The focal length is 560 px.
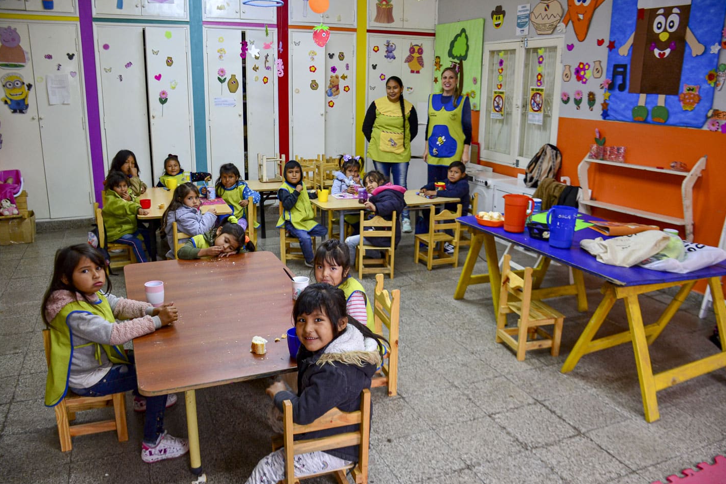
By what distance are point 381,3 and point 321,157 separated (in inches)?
104

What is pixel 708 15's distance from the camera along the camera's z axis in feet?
15.8

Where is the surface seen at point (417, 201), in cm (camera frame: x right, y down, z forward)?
(57, -43, 596)

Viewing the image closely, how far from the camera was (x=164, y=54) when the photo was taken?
7.46 m

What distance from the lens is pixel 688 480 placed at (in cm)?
280

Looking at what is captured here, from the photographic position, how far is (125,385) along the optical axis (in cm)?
277

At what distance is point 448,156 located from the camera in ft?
23.1

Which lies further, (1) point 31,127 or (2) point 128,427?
(1) point 31,127

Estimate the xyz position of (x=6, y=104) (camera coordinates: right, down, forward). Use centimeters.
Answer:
(-442, -171, 699)

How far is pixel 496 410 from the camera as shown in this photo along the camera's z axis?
11.1ft

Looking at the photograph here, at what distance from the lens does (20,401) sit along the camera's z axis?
3.37 meters

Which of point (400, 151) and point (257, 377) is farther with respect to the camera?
point (400, 151)

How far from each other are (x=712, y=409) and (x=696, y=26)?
3.34 m

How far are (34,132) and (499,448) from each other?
22.7 ft

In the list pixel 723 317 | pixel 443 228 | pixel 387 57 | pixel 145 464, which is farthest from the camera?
pixel 387 57

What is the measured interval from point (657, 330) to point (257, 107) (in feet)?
19.5

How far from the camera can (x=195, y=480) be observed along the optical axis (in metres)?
2.69

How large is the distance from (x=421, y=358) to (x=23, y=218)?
5.31m

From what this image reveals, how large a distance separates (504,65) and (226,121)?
3.85 m

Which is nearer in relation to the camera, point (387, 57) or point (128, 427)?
point (128, 427)

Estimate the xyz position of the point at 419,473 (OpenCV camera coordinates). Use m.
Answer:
(0.28, 1.15, 2.79)

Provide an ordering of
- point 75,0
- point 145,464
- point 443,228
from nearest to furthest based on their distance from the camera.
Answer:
point 145,464 → point 443,228 → point 75,0

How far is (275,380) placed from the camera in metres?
3.46
